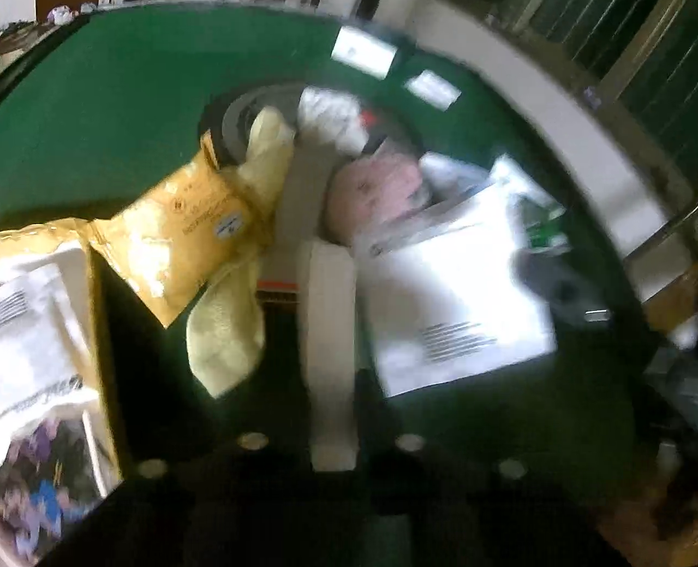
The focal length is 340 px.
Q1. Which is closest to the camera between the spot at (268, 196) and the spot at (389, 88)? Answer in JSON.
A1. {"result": "spot at (268, 196)"}

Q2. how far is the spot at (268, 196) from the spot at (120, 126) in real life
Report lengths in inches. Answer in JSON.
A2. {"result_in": 6.4}

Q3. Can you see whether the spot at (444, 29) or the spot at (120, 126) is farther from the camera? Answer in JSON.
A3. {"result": "spot at (444, 29)"}

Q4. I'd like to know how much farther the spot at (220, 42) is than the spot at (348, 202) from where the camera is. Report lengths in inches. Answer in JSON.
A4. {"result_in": 6.2}

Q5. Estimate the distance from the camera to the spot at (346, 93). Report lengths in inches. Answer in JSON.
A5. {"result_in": 12.8}

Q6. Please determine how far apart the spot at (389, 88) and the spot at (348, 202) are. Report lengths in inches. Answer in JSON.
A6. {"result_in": 11.8}

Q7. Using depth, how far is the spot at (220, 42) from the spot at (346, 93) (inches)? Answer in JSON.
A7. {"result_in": 7.2}

